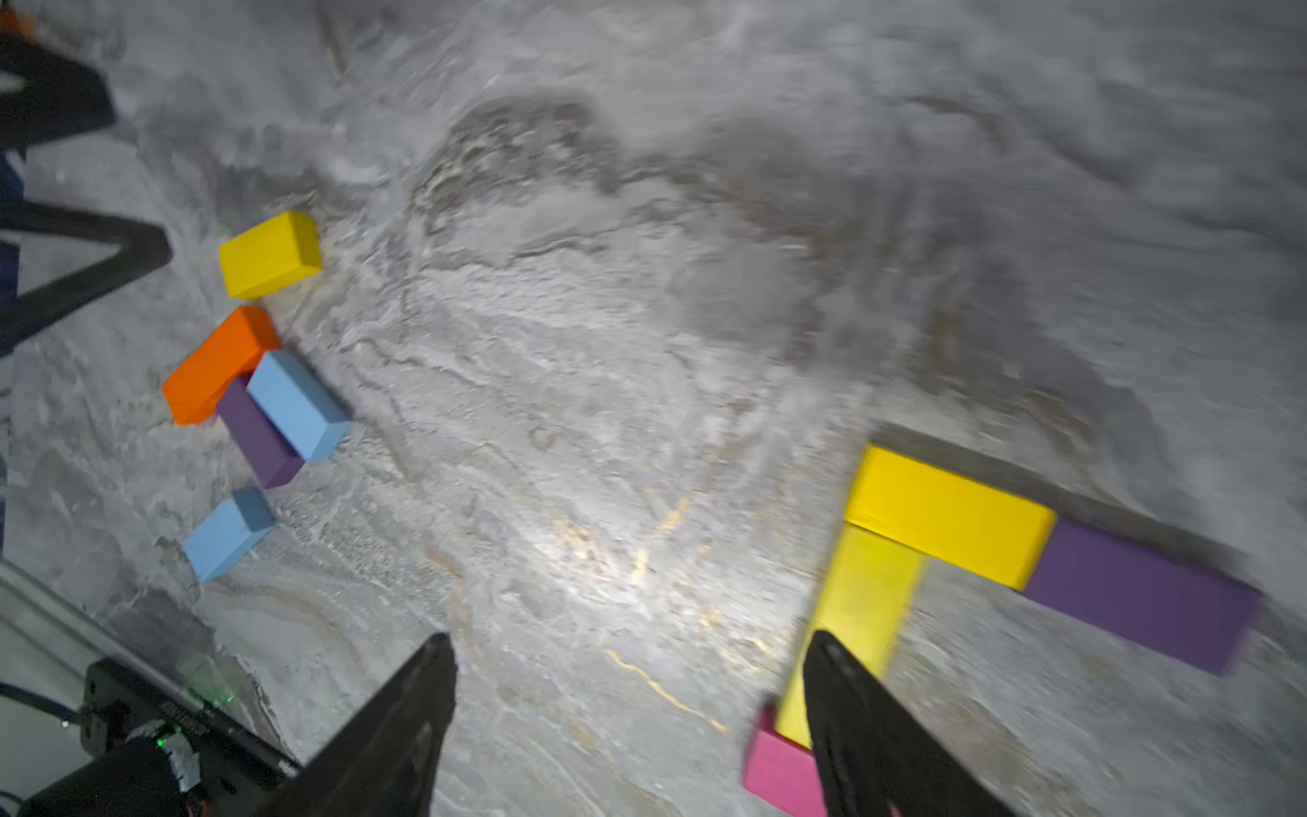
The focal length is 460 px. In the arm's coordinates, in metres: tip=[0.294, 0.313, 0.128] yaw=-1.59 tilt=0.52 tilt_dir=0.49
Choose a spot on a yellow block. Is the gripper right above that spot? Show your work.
Yellow block: at (269, 257)
Where the gripper would land: (707, 514)
Gap right in the picture ≈ -0.245 m
Gap up in the picture ≈ 0.121 m
Picture right, in the arm's axes = (cos(yaw), sin(yaw)) = (cos(-1.59), sin(-1.59)) = (-0.019, -1.000)
Picture up, in the arm's axes = (-sin(yaw), cos(yaw)) = (1.000, -0.019)
Move = gap right · picture right + gap up · picture up = -0.245 · (-0.019, -1.000) + 0.121 · (1.000, -0.019) = (0.126, 0.243) m
Goal = tip + move = (0.294, 0.313) + (0.126, 0.243) = (0.420, 0.556) m
Distance to move = √(0.126² + 0.243²) = 0.274 m
Lined up (within 0.02 m)? 0.274 ≥ 0.02, so no
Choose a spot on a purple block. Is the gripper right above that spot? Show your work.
Purple block: at (1168, 605)
Where the gripper would land: (707, 514)
Gap right in the picture ≈ 0.157 m
Gap up in the picture ≈ -0.014 m
Picture right, in the arm's axes = (cos(yaw), sin(yaw)) = (cos(-1.59), sin(-1.59)) = (-0.019, -1.000)
Picture up, in the arm's axes = (-sin(yaw), cos(yaw)) = (1.000, -0.019)
Move = gap right · picture right + gap up · picture up = 0.157 · (-0.019, -1.000) + (-0.014) · (1.000, -0.019) = (-0.017, -0.157) m
Goal = tip + move = (0.294, 0.313) + (-0.017, -0.157) = (0.277, 0.156) m
Distance to move = √((-0.017)² + (-0.157)²) = 0.158 m
Lined up (within 0.02 m)? 0.158 ≥ 0.02, so no
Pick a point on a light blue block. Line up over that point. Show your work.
Light blue block: at (288, 393)
Where the gripper would land: (707, 514)
Gap right in the picture ≈ -0.234 m
Gap up in the picture ≈ 0.050 m
Picture right, in the arm's axes = (cos(yaw), sin(yaw)) = (cos(-1.59), sin(-1.59)) = (-0.019, -1.000)
Picture up, in the arm's axes = (-sin(yaw), cos(yaw)) = (1.000, -0.019)
Move = gap right · picture right + gap up · picture up = -0.234 · (-0.019, -1.000) + 0.050 · (1.000, -0.019) = (0.054, 0.233) m
Goal = tip + move = (0.294, 0.313) + (0.054, 0.233) = (0.348, 0.546) m
Distance to move = √(0.054² + 0.233²) = 0.239 m
Already lined up (within 0.02 m)? 0.239 ≥ 0.02, so no
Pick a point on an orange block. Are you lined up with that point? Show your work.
Orange block: at (224, 359)
Where the gripper would land: (707, 514)
Gap right in the picture ≈ -0.287 m
Gap up in the picture ≈ 0.068 m
Picture right, in the arm's axes = (cos(yaw), sin(yaw)) = (cos(-1.59), sin(-1.59)) = (-0.019, -1.000)
Picture up, in the arm's axes = (-sin(yaw), cos(yaw)) = (1.000, -0.019)
Move = gap right · picture right + gap up · picture up = -0.287 · (-0.019, -1.000) + 0.068 · (1.000, -0.019) = (0.073, 0.286) m
Goal = tip + move = (0.294, 0.313) + (0.073, 0.286) = (0.367, 0.599) m
Distance to move = √(0.073² + 0.286²) = 0.295 m
Lined up (within 0.02 m)? 0.295 ≥ 0.02, so no
